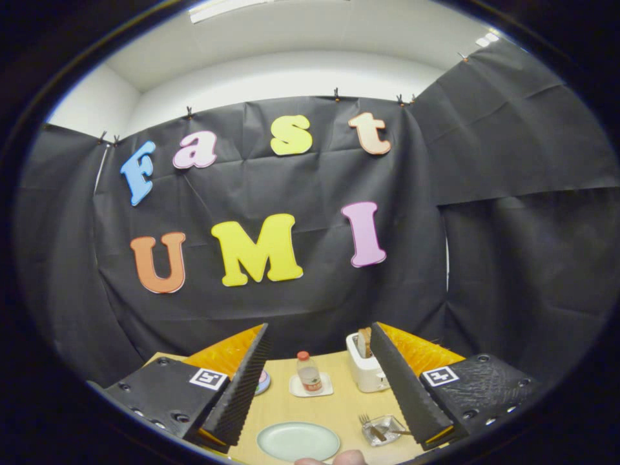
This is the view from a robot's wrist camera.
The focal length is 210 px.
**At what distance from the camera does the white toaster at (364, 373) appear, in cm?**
38.7 centimetres.

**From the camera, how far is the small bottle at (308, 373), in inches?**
16.2 inches.

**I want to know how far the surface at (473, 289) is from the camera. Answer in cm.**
67.6 centimetres.

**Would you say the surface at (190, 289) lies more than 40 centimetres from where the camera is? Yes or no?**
Yes.

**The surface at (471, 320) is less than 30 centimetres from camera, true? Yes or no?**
No.

